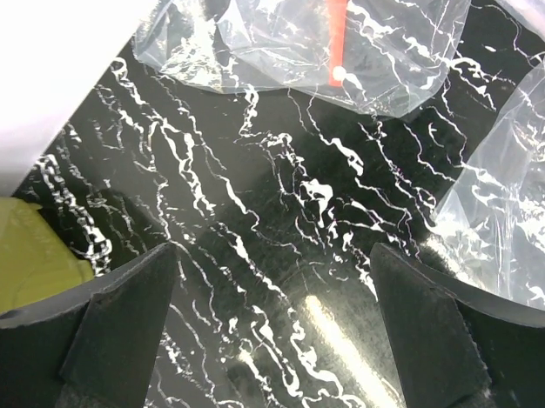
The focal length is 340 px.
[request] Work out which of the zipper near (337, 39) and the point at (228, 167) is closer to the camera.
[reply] the zipper near (337, 39)
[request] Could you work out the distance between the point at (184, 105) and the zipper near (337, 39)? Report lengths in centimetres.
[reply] approximately 21.6cm
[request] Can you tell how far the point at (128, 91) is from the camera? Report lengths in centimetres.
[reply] approximately 50.0cm
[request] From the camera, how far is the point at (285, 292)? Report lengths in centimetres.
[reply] approximately 41.7cm
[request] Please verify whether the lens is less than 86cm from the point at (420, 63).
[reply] yes
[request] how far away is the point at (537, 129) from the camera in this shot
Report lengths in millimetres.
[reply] approximately 313mm
